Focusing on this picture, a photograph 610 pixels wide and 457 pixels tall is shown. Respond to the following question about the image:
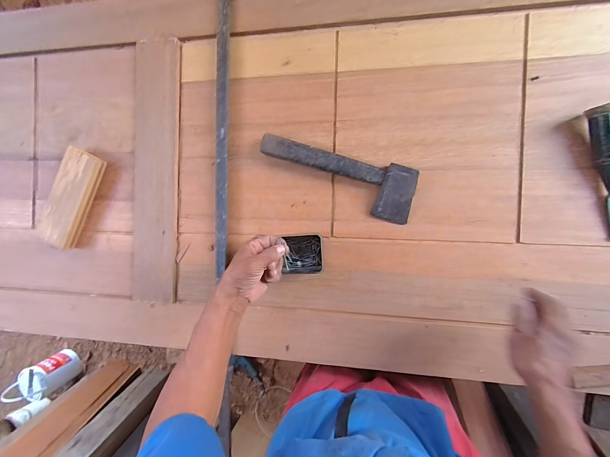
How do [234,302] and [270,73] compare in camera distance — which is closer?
[234,302]

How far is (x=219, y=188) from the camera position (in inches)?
23.32

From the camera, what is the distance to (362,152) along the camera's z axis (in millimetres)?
562

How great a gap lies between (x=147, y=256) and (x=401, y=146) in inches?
24.35

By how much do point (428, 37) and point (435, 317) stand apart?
1.796 ft

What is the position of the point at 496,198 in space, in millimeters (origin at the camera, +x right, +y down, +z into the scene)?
(370, -58, 525)

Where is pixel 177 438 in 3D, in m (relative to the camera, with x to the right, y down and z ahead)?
(-0.148, 0.244, 0.316)

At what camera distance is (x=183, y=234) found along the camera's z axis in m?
0.629

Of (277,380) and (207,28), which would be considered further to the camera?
(277,380)

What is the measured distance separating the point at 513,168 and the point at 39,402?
2478 mm

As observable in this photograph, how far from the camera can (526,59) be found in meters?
0.498

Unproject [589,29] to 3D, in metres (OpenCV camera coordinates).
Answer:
(0.498, -0.349, 0.475)

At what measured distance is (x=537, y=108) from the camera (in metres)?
0.497

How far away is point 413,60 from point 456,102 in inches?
4.70

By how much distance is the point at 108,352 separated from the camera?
153.2 cm

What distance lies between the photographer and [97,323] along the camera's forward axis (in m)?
0.672

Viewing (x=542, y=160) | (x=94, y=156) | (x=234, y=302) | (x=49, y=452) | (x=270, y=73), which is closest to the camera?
(x=234, y=302)

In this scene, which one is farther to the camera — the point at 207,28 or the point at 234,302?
the point at 207,28

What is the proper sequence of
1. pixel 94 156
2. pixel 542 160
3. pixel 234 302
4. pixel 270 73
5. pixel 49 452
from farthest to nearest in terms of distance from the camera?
pixel 49 452 → pixel 94 156 → pixel 270 73 → pixel 542 160 → pixel 234 302

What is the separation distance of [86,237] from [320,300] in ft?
1.983

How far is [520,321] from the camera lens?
394mm

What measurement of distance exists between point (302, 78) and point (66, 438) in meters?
1.567

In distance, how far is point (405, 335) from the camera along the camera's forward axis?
0.547 metres
